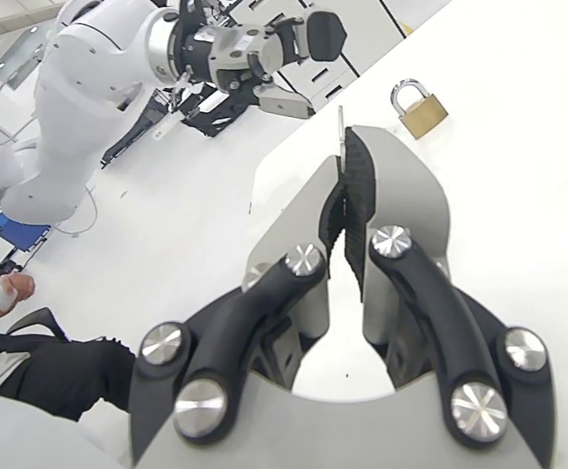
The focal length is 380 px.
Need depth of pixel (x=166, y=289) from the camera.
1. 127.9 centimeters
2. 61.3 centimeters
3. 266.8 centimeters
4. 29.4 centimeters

3. 266.8 centimeters

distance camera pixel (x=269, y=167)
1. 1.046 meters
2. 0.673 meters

2. 0.673 meters

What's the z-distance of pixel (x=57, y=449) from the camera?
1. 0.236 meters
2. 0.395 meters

2. 0.395 meters

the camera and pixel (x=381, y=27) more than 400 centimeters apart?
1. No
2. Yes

1. No

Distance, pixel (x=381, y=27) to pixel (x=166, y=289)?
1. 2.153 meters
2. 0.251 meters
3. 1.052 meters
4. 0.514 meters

1. 2.153 meters

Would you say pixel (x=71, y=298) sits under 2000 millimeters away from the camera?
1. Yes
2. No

2. No

